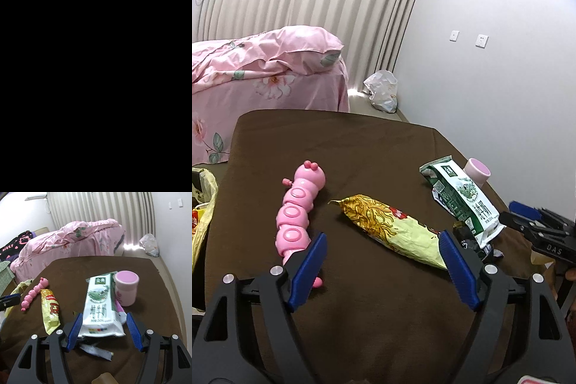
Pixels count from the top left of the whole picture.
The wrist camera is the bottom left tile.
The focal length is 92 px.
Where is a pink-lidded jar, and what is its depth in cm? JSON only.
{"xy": [126, 289], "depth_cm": 17.7}
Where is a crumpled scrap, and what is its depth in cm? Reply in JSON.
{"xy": [95, 351], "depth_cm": 13.1}
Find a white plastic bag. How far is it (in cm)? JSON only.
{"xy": [149, 245], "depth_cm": 137.7}
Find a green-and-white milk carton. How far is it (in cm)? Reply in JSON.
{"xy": [100, 305], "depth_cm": 16.2}
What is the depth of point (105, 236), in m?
0.594
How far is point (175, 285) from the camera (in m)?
0.818
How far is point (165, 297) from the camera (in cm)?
21.3
